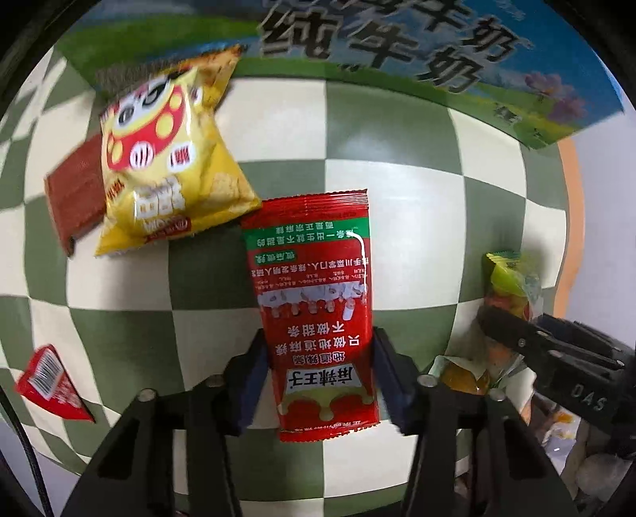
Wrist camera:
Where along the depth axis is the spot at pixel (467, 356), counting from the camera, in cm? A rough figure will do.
13
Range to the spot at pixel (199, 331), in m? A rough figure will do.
0.11
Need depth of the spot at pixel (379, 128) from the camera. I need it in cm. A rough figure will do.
11
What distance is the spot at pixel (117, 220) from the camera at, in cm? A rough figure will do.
8
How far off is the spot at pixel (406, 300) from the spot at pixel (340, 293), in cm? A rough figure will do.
4
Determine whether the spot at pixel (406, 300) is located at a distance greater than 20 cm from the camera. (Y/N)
N
